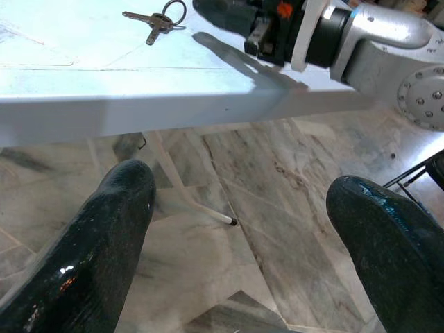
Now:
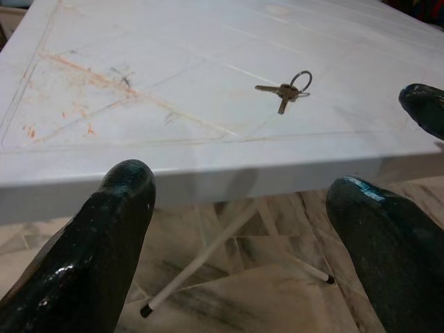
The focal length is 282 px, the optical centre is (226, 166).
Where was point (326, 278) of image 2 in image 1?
[230, 221]
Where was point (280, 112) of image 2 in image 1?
[148, 42]
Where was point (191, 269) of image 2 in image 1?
hidden
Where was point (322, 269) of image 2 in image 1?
[226, 213]
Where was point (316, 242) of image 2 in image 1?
[221, 190]
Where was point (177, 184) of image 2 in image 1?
[8, 116]
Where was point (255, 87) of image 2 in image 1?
[123, 14]
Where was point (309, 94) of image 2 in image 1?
[185, 27]
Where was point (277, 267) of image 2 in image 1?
[184, 216]
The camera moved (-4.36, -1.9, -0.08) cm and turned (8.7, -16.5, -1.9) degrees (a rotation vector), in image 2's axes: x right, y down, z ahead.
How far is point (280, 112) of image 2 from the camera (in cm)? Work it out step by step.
Same point in image 1: (148, 42)
Lens distortion: small
Corrected for the turn = (148, 42) rotated by (-8.7, 16.5, 1.9) degrees = (236, 93)
Parallax in x = 236 - 280 = -44 px
Pixels from centre = 236 - 226 = 10 px
Depth = (focal length * move right - pixels from centre * move ahead) / parallax = (282 * (-4.36) - 10 * (-0.08)) / (-44) = (-1229.52 - (-0.8)) / (-44) = -1228.72 / (-44) = 27.9 cm
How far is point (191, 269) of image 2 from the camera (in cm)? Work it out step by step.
Same point in image 1: hidden, so can't triangulate
Estimated depth: about 80.2 cm
